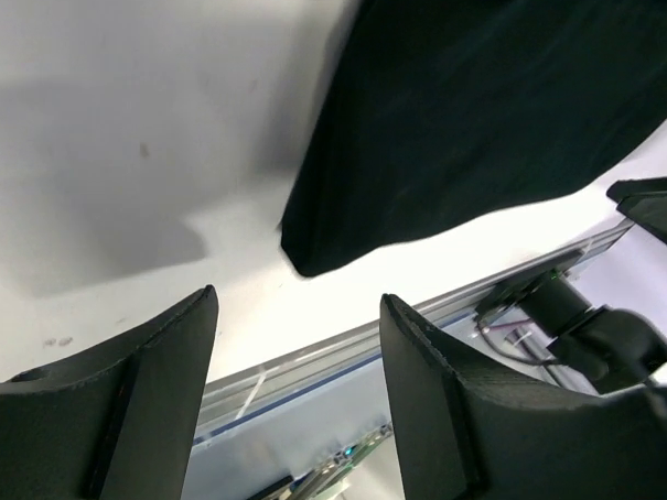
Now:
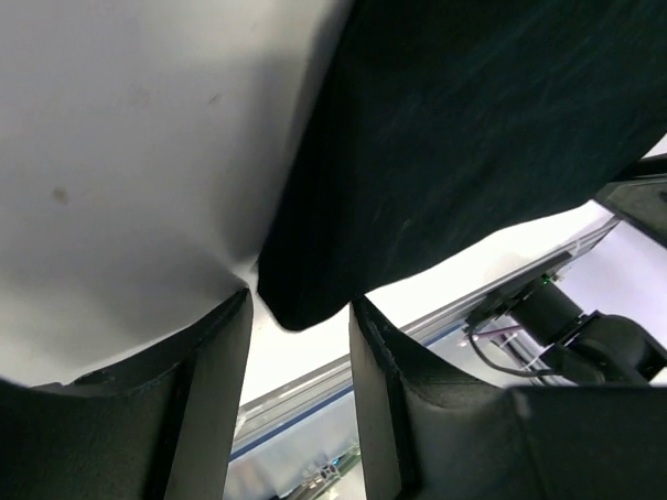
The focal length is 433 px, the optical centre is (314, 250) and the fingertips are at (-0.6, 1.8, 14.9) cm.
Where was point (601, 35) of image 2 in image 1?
[569, 38]
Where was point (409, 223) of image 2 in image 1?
[407, 192]
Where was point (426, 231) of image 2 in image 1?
[423, 201]
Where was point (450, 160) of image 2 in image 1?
[441, 138]
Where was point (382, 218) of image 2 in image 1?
[382, 185]
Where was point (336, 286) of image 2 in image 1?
[343, 242]
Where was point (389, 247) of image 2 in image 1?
[389, 213]
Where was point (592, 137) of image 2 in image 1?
[578, 126]
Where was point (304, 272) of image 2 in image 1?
[318, 227]
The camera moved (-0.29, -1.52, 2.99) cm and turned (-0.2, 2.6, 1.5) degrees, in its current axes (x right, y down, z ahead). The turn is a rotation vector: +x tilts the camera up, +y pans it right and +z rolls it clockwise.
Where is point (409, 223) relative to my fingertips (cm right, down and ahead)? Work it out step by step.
In image 1: (407, 192)
Lens distortion: small
With the camera's turn undone = (407, 192) rotated by (0.2, -2.6, -1.5) degrees = (385, 189)
Shift in y = 189 - 223 = -34 px
Pixels from centre = 189 - 250 = -61 px
Depth = (focal length · move down - pixels from centre · move ahead) / shift = (433 · (-1.52) - (-61) · 2.99) / (-34) = (-658.16 - (-182.39)) / (-34) = -475.77 / (-34) = 14.0 cm
Right of the camera = (x - centre x) · depth / focal length = (409 - 314) · 14.0 / 433 = 3.1 cm
Down from the camera = (y - centre y) · depth / focal length = (223 - 250) · 14.0 / 433 = -0.9 cm
Offset = (right, down, depth) - fingertips = (3.1, -0.9, 14.0) - (-0.6, 1.8, 14.9) = (3.7, -2.7, -0.9) cm
Would the fingertips close on that exact spot? no
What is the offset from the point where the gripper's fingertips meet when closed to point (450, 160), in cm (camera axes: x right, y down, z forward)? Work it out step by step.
In image 1: (441, 138)
Lens distortion: small
With the camera's turn undone = (441, 138) rotated by (0.2, -2.6, -1.5) degrees = (417, 135)
Shift in x = 417 - 450 = -33 px
Pixels from centre = 417 - 314 = 103 px
Depth = (focal length · move right - pixels from centre · move ahead) / shift = (433 · (-0.29) - 103 · 2.99) / (-33) = (-125.57 - 307.97) / (-33) = -433.54 / (-33) = 13.1 cm
Right of the camera = (x - centre x) · depth / focal length = (450 - 314) · 13.1 / 433 = 4.1 cm
Down from the camera = (y - centre y) · depth / focal length = (160 - 250) · 13.1 / 433 = -2.7 cm
Offset = (right, down, depth) - fingertips = (4.1, -2.7, 13.1) - (-0.6, 1.8, 14.9) = (4.7, -4.5, -1.8) cm
Would the fingertips close on that exact spot? no
